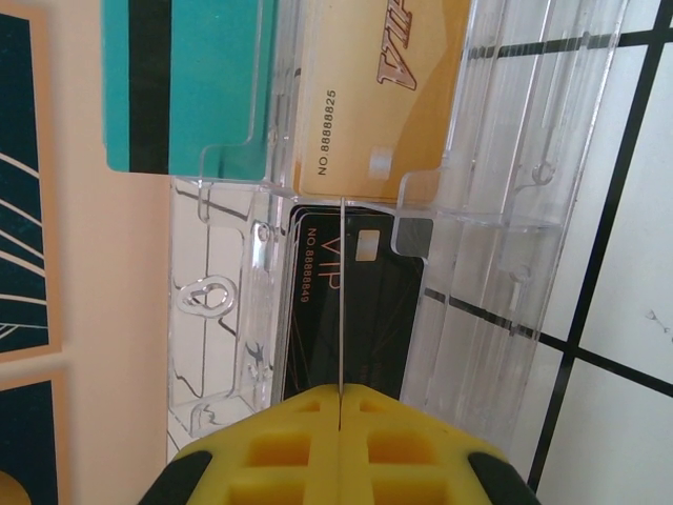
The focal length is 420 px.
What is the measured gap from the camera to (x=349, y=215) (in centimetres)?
13.6

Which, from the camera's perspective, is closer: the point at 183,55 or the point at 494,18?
the point at 183,55

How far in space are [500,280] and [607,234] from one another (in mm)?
41

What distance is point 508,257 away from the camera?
0.158 meters

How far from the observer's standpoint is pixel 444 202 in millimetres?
178

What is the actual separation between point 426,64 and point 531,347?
107 mm

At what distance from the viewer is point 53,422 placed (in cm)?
45.1

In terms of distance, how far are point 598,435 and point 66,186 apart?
1.485ft

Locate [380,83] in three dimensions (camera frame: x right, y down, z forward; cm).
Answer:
(1.4, -5.3, 12.8)

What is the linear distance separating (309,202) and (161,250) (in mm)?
375

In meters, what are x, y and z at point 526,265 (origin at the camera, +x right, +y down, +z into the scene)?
(0.071, 0.004, 0.153)

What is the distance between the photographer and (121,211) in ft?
1.418

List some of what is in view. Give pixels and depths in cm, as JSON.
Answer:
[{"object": "black card", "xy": [363, 317], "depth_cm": 14.8}]

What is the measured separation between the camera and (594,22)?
0.428 feet

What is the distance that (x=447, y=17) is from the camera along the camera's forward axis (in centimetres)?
13.2

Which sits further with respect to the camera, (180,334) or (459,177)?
(180,334)

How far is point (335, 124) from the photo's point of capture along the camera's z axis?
0.125m

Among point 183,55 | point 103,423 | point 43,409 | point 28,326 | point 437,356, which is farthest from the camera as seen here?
point 103,423
